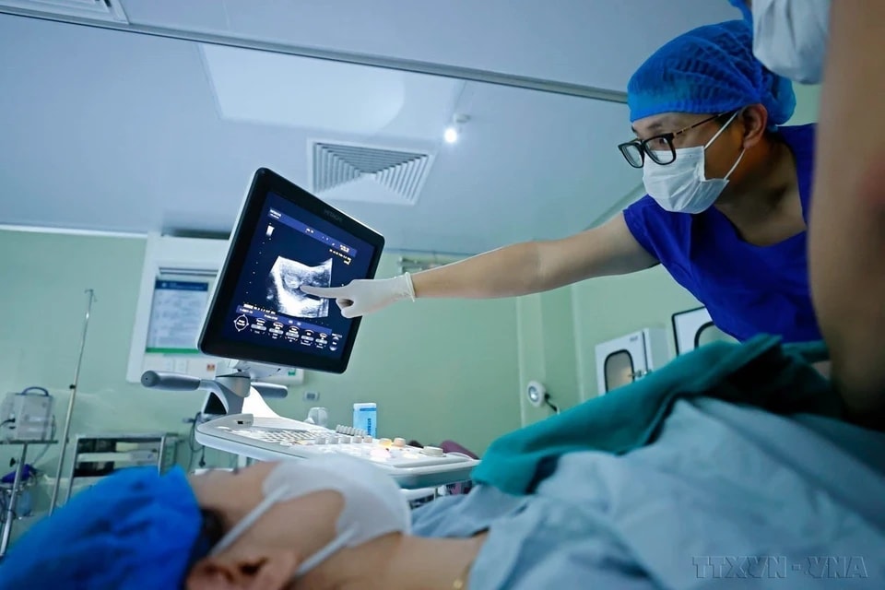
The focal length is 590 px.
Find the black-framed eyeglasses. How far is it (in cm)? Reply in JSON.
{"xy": [656, 147], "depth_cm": 93.1}
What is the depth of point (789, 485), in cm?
45.0
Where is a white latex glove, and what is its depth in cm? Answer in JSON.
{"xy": [366, 294], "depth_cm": 116.1}
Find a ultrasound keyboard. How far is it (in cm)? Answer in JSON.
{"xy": [334, 442], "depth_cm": 93.3}
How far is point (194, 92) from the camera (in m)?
1.660
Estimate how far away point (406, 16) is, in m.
1.369
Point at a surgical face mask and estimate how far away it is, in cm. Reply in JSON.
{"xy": [356, 513], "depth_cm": 48.3}
